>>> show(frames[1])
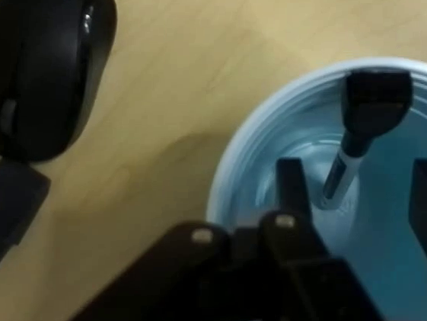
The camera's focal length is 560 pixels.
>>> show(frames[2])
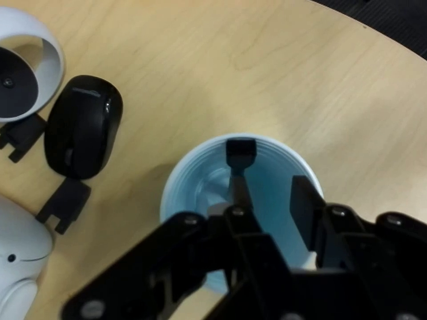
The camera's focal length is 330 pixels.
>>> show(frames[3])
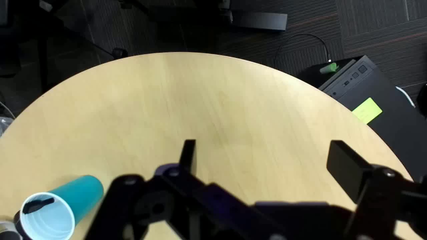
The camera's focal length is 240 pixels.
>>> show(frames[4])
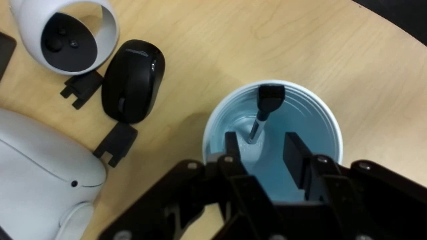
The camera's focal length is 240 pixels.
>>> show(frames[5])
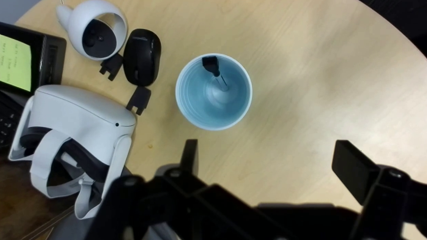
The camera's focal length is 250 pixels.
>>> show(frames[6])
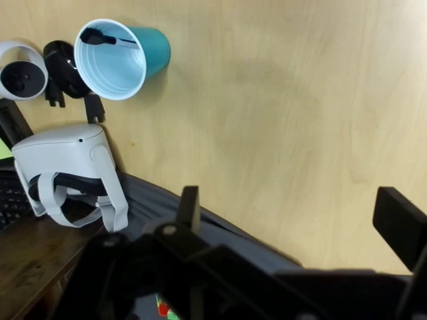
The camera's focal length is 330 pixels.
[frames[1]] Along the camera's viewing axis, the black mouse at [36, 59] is 25.3 centimeters out.
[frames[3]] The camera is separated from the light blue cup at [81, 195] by 45.0 centimeters.
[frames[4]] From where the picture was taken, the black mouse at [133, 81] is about 26.6 centimeters away.
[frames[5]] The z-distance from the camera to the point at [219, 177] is 44.8 centimeters.
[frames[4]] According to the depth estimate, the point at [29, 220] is 20.4 centimeters from the camera.
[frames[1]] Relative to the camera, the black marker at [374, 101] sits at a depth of 15.1 centimeters.
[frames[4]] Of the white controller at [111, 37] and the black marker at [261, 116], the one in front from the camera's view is the black marker.
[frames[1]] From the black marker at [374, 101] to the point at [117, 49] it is 16.5 centimeters.
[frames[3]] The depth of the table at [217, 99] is 46.7 centimeters.
